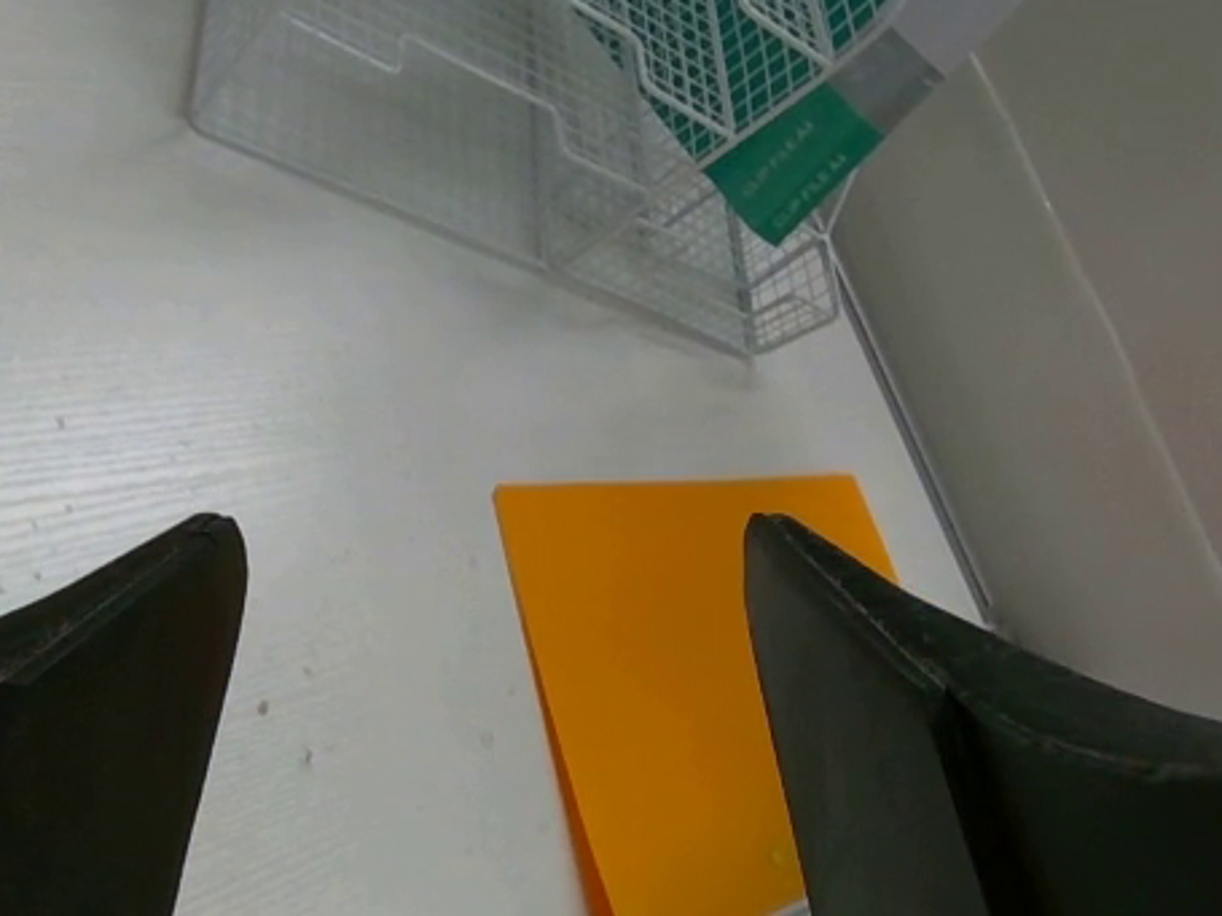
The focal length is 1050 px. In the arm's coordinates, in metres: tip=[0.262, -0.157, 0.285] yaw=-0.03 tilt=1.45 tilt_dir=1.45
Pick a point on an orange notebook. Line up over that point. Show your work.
Orange notebook: at (627, 568)
Spot straight below the gripper: (2, 814)
Error right in the picture ~ 0.282 m
Error up in the picture ~ 0.156 m
Picture right, in the arm's axes = (cos(yaw), sin(yaw)) = (cos(-0.03), sin(-0.03)) = (1.000, -0.030)
Picture up, in the arm's axes = (-sin(yaw), cos(yaw)) = (0.030, 1.000)
Move = error right * picture right + error up * picture up = 0.282 * (1.000, -0.030) + 0.156 * (0.030, 1.000) = (0.287, 0.148) m
Goal = tip + move = (0.262, -0.157) + (0.287, 0.148) = (0.549, -0.009) m
Length of the move = sqrt(0.287**2 + 0.148**2) = 0.323 m
Already lined up (within 0.02 m)? 0.323 >= 0.02, so no
